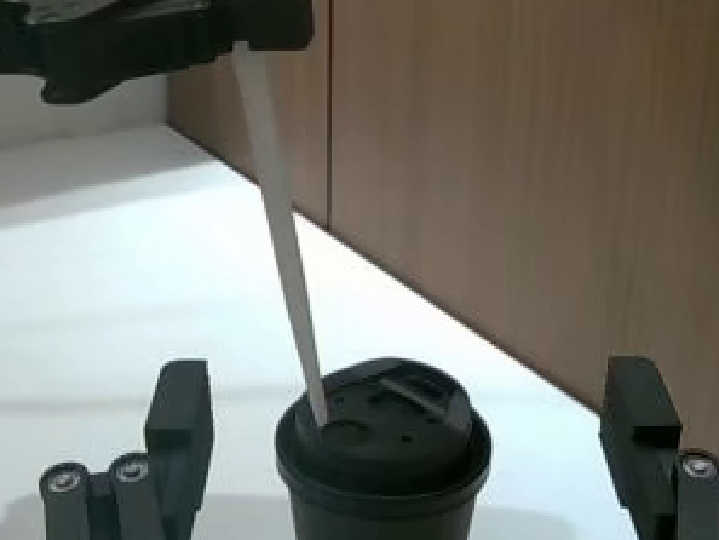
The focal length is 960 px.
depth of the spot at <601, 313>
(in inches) Depth: 22.4 inches.
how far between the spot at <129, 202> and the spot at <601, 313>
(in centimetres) That's roughly 47.4 centimetres.
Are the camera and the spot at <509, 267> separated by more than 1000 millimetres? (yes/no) no
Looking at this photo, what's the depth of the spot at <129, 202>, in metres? I'd say 0.871 metres.
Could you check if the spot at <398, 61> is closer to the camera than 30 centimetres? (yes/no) no
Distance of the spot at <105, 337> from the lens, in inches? The spot at <105, 337> sits about 25.9 inches away.
